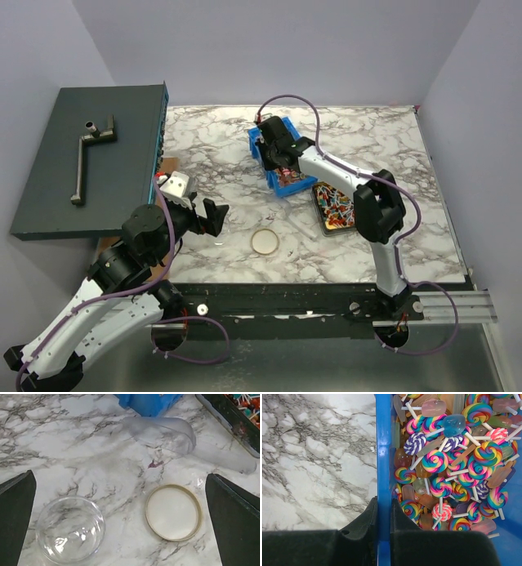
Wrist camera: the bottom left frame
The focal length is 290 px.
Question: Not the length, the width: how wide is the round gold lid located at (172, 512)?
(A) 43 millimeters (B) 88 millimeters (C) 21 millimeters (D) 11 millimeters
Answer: (B) 88 millimeters

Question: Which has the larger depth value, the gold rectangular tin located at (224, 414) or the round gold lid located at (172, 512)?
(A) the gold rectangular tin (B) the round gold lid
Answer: (A) the gold rectangular tin

